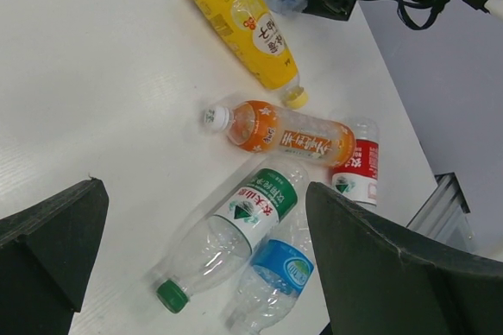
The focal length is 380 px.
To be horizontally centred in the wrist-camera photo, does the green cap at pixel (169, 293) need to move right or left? Right
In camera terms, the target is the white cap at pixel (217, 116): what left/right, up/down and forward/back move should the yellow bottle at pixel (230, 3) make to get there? Left 1.5cm, down 13.3cm and back 1.3cm
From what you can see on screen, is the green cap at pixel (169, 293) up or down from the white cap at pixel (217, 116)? Down
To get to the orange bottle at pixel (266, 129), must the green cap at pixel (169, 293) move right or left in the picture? Right
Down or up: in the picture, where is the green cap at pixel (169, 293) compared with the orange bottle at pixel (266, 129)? Down
